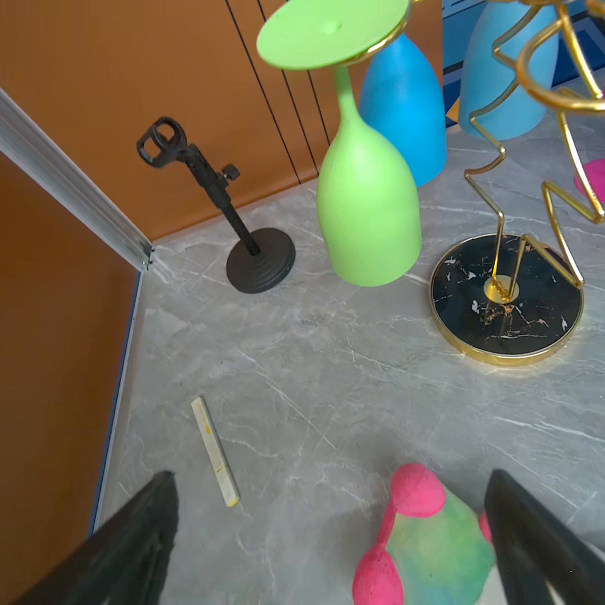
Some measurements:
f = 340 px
what is distance of the black clamp stand at (261, 257) to the camera
=> approximately 20.1 inches
does the gripper need to shift left to line up with the black clamp stand at (261, 257)
(yes/no)
=> yes
